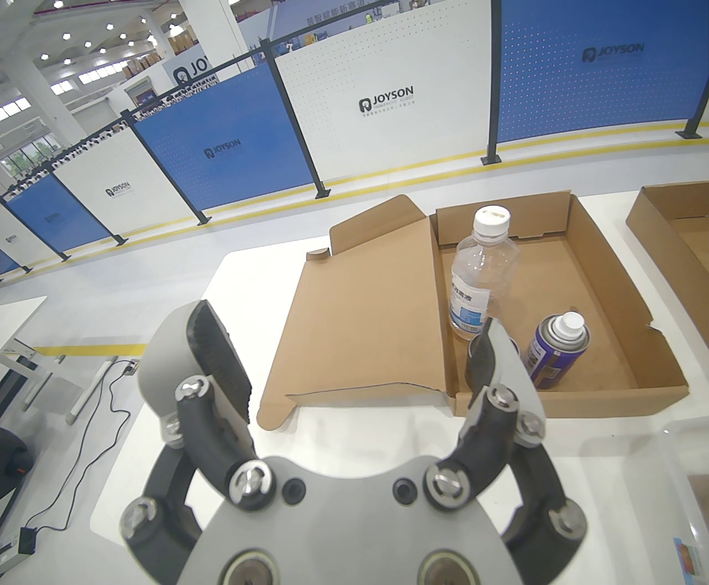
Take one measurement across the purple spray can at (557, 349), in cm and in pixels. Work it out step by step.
Actual span ≈ 4.5 cm
Opposite edges: (535, 331), (573, 363)
Span in the image = √((573 - 535)² + (363 - 331)²) = 50 px
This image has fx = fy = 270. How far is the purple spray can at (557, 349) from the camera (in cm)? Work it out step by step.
Depth = focal length × actual span / span in the image = 270 × 4.5 / 50 = 24.3 cm
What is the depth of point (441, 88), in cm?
179.3
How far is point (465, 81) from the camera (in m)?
1.74
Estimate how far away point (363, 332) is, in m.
0.38
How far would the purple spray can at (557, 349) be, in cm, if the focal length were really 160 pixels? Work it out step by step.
Depth = focal length × actual span / span in the image = 160 × 4.5 / 50 = 14.4 cm
